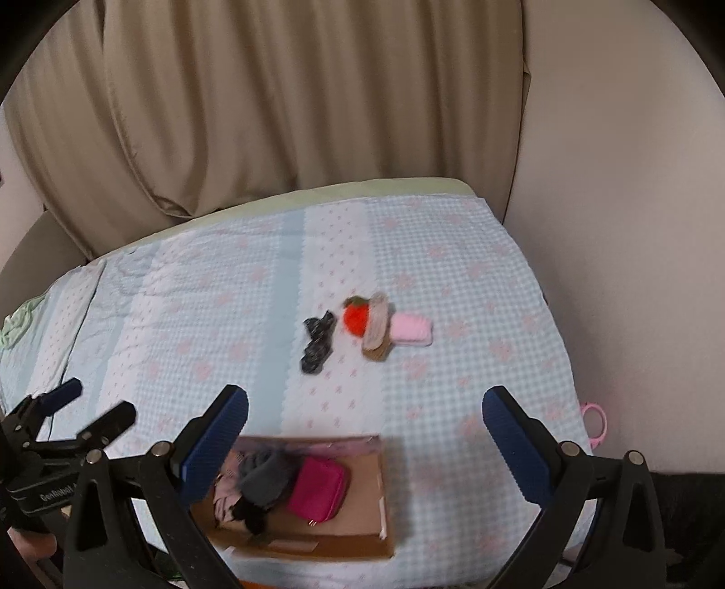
What's the camera's distance to the orange plush located at (x=358, y=317)?
[1] 708mm
[2] 334mm
[3] 486mm
[4] 229mm
Answer:
3
the cardboard box located at (x=363, y=544) or the magenta pouch located at (x=320, y=494) nearer to camera
[1] the magenta pouch
[2] the cardboard box
Answer:
2
Which is nearest the camera out of the black patterned sock located at (x=317, y=342) and the spot at pixel (x=496, y=92)?
[1] the black patterned sock located at (x=317, y=342)
[2] the spot at pixel (x=496, y=92)
Answer:
1
How much is the distance from the magenta pouch located at (x=320, y=494) to the cardboard box located at (x=363, y=544)?
[1] 94mm
[2] 57mm
Answer:
1
